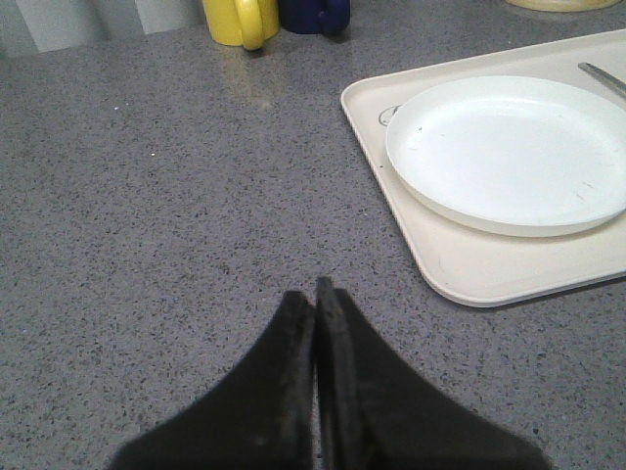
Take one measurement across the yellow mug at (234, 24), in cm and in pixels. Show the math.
Physical size ~ 8.4 cm
Endpoints: (208, 24), (279, 24)
Size in pixels = 279 - 208 = 71 px
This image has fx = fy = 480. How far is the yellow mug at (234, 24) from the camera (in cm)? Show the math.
Depth = focal length * physical size / size in pixels = 480 * 8.4 / 71 = 56.8 cm
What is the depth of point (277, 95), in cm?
47.9
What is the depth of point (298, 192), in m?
0.367
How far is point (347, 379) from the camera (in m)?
0.079
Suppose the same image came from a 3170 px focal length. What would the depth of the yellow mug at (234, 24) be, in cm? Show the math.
Depth = focal length * physical size / size in pixels = 3170 * 8.4 / 71 = 375.0 cm
